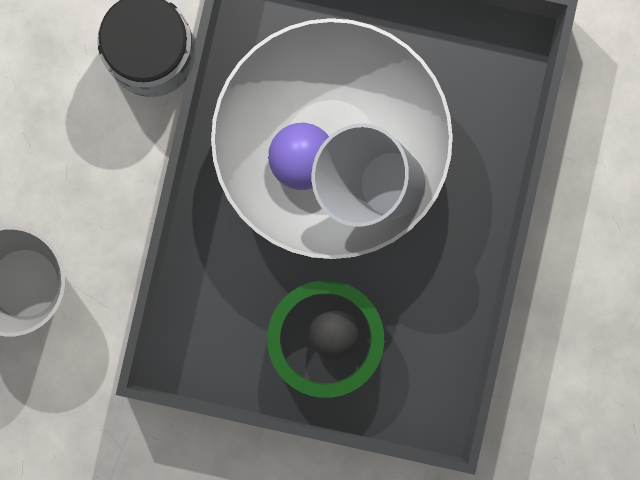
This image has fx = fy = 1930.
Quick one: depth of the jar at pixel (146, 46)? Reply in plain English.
Somewhere near 1.56m.

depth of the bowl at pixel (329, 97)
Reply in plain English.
It's roughly 1.65m from the lens.

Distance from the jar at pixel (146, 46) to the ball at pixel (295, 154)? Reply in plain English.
Close to 0.15m.

